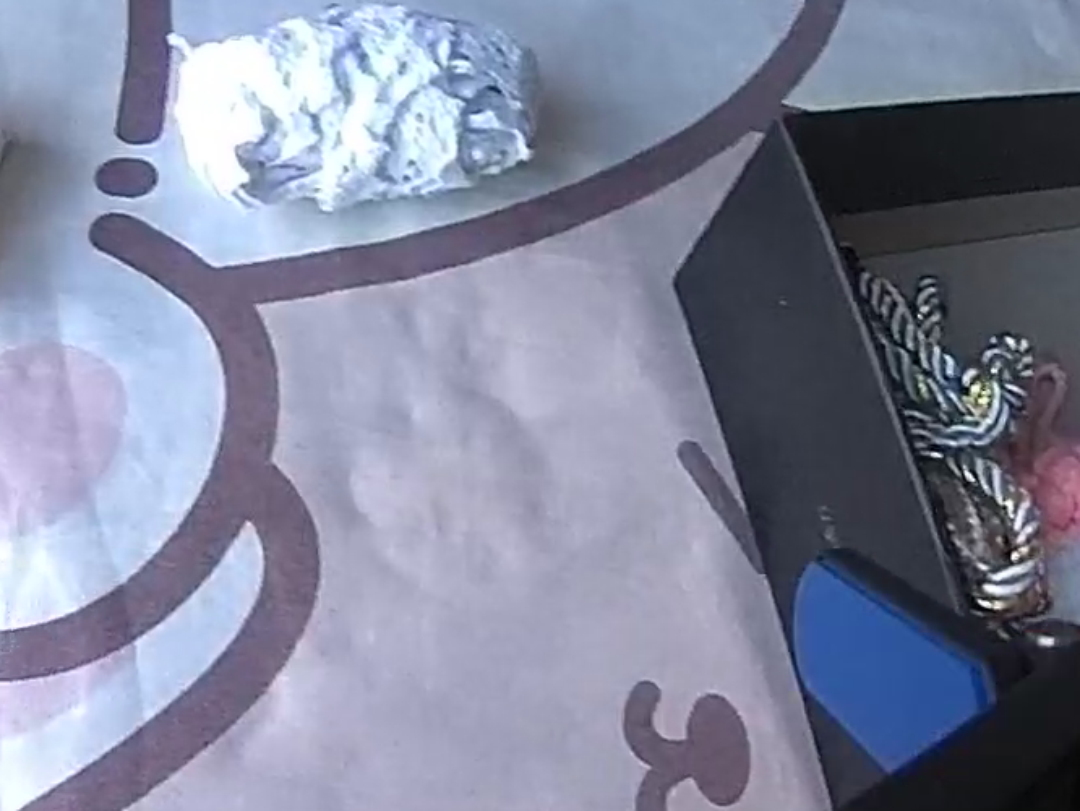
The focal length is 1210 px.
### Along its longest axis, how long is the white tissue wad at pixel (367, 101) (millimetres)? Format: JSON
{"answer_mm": 82}

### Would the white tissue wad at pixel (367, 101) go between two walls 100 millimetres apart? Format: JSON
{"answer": true}

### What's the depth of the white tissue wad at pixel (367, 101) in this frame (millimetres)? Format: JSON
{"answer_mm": 259}

